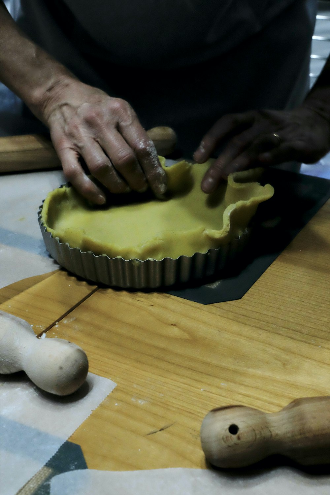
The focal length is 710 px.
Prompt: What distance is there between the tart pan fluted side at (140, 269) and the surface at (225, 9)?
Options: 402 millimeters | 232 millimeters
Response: 402 millimeters

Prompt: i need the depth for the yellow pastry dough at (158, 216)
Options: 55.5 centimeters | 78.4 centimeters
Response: 78.4 centimeters

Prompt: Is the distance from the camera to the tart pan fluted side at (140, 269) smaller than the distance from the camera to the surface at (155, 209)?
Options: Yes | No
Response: Yes

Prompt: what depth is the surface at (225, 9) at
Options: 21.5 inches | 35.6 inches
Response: 35.6 inches

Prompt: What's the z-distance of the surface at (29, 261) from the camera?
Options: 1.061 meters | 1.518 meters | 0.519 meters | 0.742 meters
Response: 0.742 meters

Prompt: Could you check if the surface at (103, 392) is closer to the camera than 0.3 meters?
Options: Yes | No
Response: No

